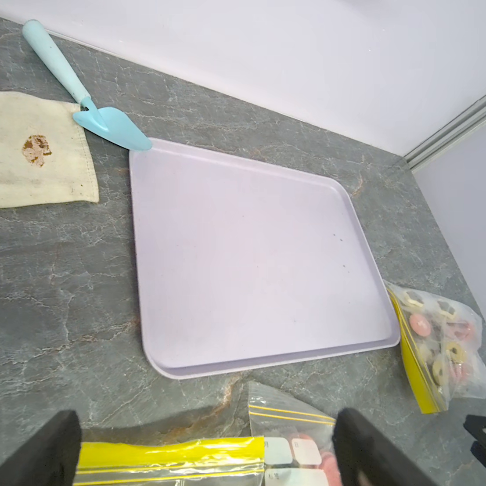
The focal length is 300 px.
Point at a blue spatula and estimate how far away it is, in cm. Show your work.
Position in the image: (107, 121)
Opposite edges: (23, 35), (130, 149)
Size in the image = √((130 - 23)² + (149 - 35)²) = 156 px
True size ≈ 18.0 cm
Depth = focal length · true size / size in the image = 300 · 18.0 / 156 = 34.6 cm
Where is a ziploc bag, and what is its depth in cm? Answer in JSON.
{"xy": [192, 484], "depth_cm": 22.5}
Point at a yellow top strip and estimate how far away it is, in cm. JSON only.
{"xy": [236, 451], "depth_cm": 23.9}
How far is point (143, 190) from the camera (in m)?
0.344
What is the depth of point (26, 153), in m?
0.299
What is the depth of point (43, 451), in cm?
7.6
